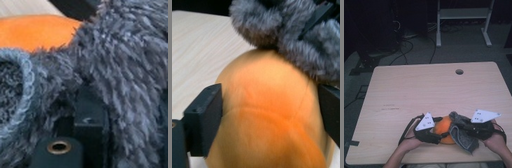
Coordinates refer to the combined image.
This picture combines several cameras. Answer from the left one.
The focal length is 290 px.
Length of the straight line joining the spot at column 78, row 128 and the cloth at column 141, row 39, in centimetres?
roughly 2.9 cm
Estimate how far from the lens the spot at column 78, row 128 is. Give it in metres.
roughly 0.071 m
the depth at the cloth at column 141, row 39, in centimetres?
roughly 7.8 cm
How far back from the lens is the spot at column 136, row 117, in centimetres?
roughly 7.6 cm
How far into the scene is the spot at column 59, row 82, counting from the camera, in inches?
roughly 3.5 in
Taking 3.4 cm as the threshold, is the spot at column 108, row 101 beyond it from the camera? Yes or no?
yes
